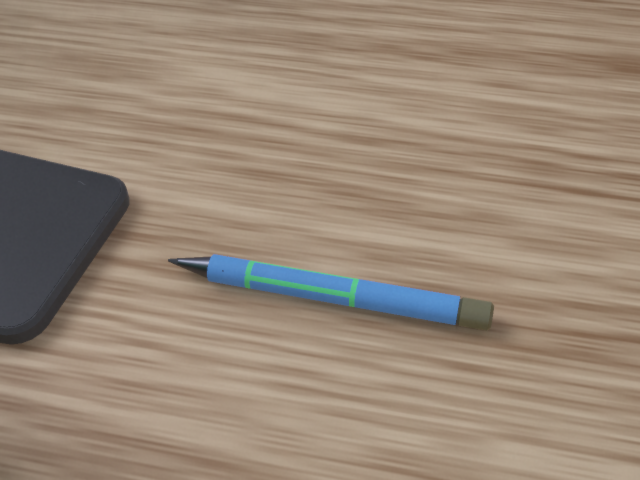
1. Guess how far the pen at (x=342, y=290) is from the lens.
10.6 inches
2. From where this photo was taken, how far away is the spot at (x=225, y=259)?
11.0 inches
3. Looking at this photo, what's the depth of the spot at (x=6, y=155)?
12.5 inches
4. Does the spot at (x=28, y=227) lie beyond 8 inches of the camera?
yep
